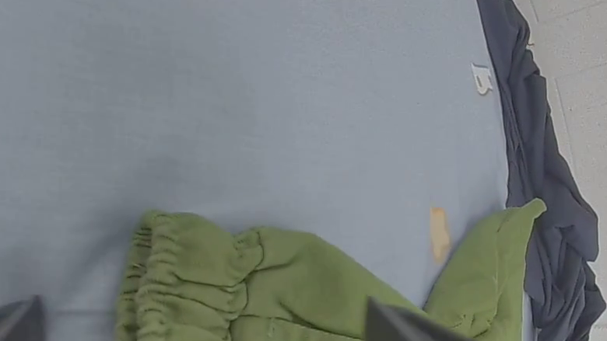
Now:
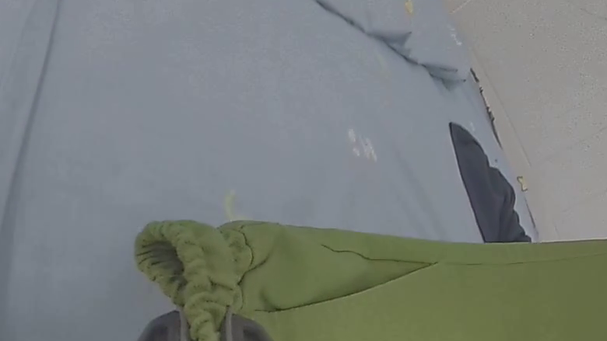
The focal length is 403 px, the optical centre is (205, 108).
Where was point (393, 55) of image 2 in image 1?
out of view
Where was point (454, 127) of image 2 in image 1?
out of view
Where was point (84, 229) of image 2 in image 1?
out of view
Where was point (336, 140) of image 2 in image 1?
out of view
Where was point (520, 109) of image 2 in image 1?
out of view
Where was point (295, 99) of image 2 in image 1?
out of view
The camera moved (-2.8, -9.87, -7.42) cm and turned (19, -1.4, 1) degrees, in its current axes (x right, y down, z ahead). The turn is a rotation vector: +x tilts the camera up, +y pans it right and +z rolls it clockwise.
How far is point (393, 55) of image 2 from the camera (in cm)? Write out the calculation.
Same point in image 1: out of view, so can't triangulate
Depth ~ 62.0 cm
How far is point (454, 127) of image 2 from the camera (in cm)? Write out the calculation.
Same point in image 1: out of view, so can't triangulate
Depth ~ 60.4 cm
